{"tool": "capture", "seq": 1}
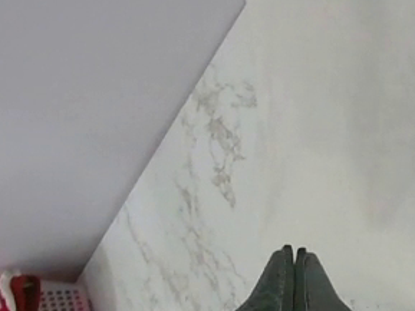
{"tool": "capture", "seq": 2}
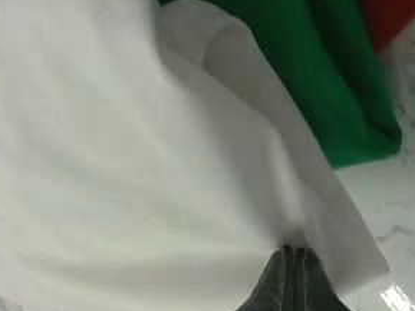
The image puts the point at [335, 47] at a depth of 14.6 centimetres.
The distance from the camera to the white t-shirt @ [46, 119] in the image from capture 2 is 16.4 centimetres.
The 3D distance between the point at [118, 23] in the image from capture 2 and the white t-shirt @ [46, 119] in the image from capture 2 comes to 4.5 centimetres.
